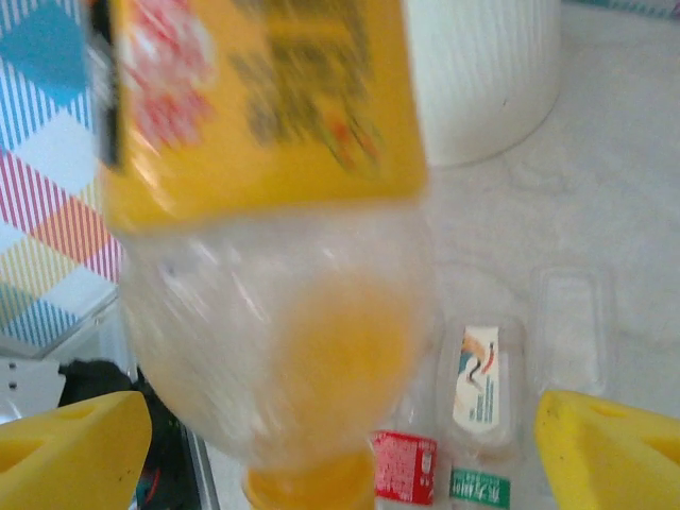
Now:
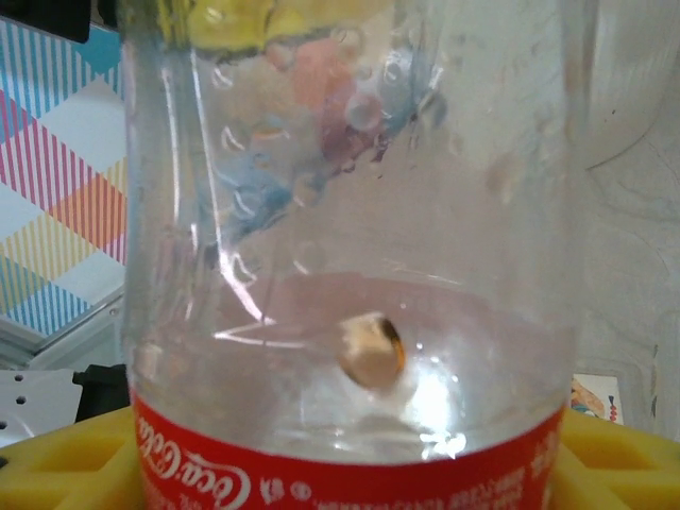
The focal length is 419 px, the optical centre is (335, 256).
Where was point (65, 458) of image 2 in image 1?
on the gripper
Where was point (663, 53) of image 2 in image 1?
[537, 49]
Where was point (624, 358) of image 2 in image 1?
[520, 314]
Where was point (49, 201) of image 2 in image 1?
[29, 224]
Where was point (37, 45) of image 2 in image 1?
[4, 87]
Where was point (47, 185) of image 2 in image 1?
[26, 210]
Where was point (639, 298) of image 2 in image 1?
[534, 262]
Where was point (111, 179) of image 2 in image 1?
[83, 199]
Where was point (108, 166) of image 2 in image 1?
[80, 188]
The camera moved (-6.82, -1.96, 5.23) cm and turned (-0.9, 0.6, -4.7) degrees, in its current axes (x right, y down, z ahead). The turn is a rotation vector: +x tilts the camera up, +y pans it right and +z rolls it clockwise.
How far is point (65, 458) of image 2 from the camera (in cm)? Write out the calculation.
Same point in image 1: it moves with the camera, so can't triangulate
Depth by eye: about 6.8 cm
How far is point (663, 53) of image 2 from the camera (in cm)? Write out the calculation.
Same point in image 1: (537, 49)
Lens distortion: small
Without the rotation = (537, 49) rotated by (0.9, -0.6, 4.7) degrees = (550, 59)
Parallax in x = 550 - 663 = -113 px
Pixels from centre = 550 - 335 = 215 px
Depth = (focal length * move right - pixels from centre * move ahead) / parallax = (419 * (-6.82) - 215 * 5.23) / (-113) = (-2857.58 - 1124.45) / (-113) = -3982.03 / (-113) = 35.2 cm
